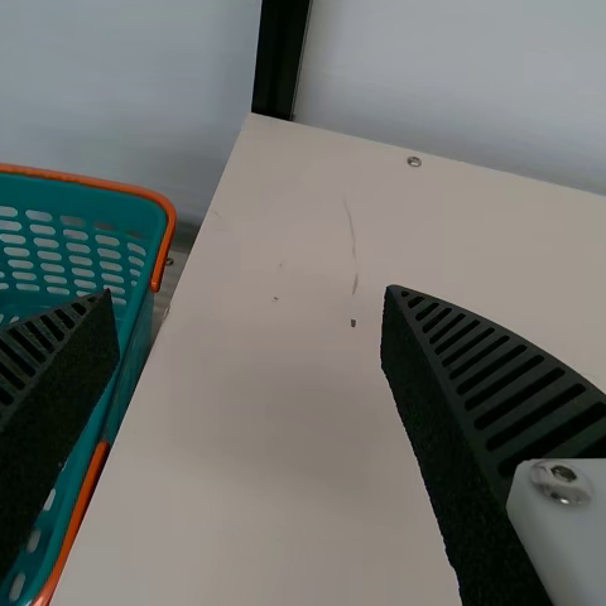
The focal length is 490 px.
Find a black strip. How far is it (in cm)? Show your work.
Location: (283, 22)
Endpoints: (256, 54), (301, 60)
Size in the image = sqrt((301 - 256)^2 + (60 - 54)^2) = 45 px
True size: about 4.2 cm
Depth = focal length * true size / size in the image = 490 * 4.2 / 45 = 45.7 cm
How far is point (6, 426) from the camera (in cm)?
8.2
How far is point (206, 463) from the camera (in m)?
0.283
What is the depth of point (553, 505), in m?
0.062
